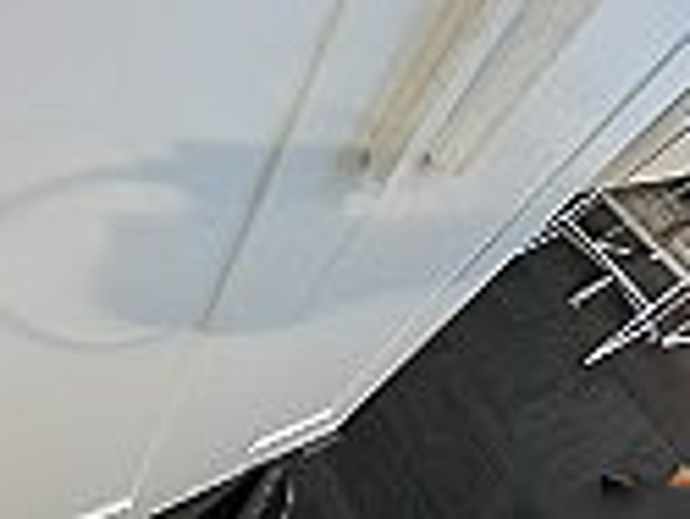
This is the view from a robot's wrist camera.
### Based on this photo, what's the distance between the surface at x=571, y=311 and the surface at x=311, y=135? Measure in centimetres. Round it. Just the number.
186

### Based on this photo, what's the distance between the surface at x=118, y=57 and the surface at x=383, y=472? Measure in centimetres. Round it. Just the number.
114

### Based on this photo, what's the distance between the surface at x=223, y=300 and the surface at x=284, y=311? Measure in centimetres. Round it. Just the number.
9

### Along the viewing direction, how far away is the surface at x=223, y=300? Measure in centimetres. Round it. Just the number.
42

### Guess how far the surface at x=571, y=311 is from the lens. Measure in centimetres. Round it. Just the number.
191

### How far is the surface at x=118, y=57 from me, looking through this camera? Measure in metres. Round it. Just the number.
0.22

